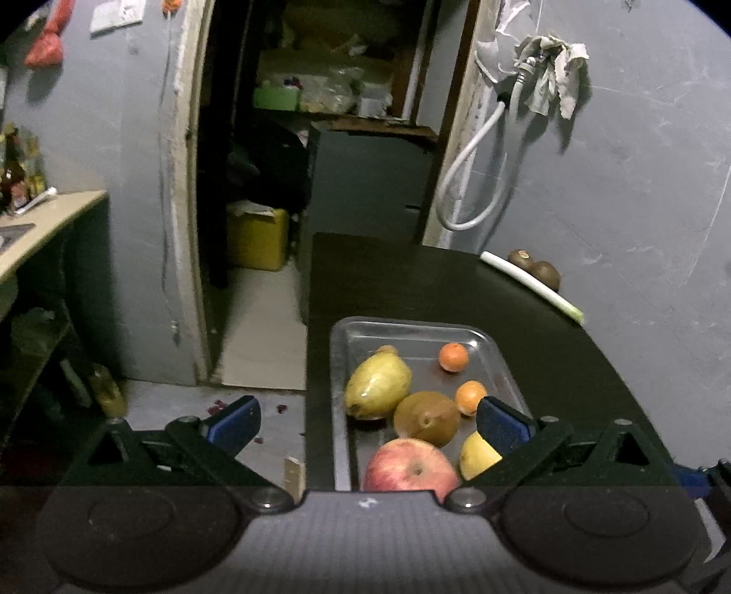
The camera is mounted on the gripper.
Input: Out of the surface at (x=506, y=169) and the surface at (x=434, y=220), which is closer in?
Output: the surface at (x=506, y=169)
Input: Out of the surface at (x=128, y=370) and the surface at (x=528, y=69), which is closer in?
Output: the surface at (x=528, y=69)
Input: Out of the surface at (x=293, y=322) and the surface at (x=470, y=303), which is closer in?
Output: the surface at (x=470, y=303)
